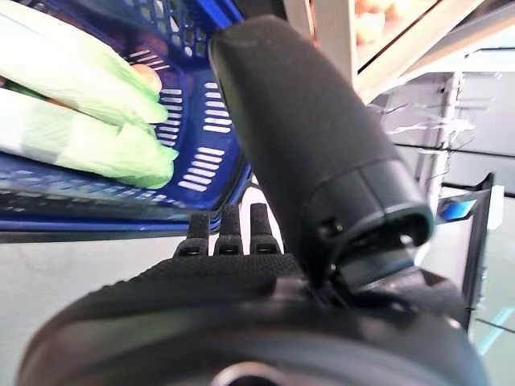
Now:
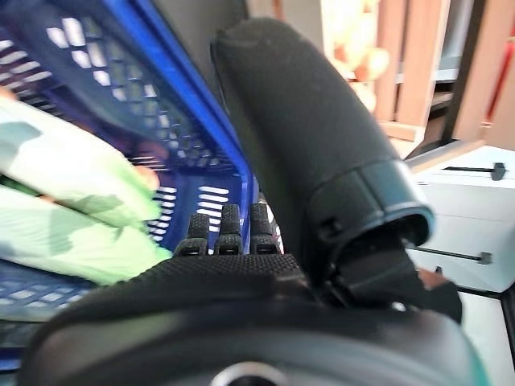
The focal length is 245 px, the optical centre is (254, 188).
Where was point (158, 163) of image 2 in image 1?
[158, 59]
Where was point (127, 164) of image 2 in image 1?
[124, 64]
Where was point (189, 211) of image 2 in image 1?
[197, 113]
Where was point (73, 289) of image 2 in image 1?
[85, 180]
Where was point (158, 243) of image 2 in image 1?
[172, 147]
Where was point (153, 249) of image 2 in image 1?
[157, 147]
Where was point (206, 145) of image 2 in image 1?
[197, 26]
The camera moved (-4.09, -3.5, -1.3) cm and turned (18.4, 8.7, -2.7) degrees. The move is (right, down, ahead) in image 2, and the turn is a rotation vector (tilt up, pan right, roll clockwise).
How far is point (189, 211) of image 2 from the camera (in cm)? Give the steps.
In image 1: (197, 113)
Lens distortion: small
With the camera's turn undone = (197, 113) rotated by (-18.4, -8.7, 2.7) degrees = (161, 189)
Parallax in x = 161 − 189 = -28 px
Pixels from centre = 161 − 254 = -93 px
Depth = (focal length × move right − pixels from centre × move ahead) ÷ parallax = (245 × (-4.09) − (-93) × (-1.3)) ÷ (-28) = (-1002.05 − 120.9) ÷ (-28) = -1122.95 ÷ (-28) = 40.1 cm
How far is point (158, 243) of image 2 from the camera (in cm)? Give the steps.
In image 1: (172, 147)
Lens distortion: small
With the camera's turn undone = (172, 147) rotated by (-18.4, -8.7, 2.7) degrees = (129, 221)
Parallax in x = 129 − 158 = -29 px
Pixels from centre = 129 − 254 = -125 px
Depth = (focal length × move right − pixels from centre × move ahead) ÷ parallax = (245 × (-4.09) − (-125) × (-1.3)) ÷ (-29) = (-1002.05 − 162.5) ÷ (-29) = -1164.55 ÷ (-29) = 40.2 cm
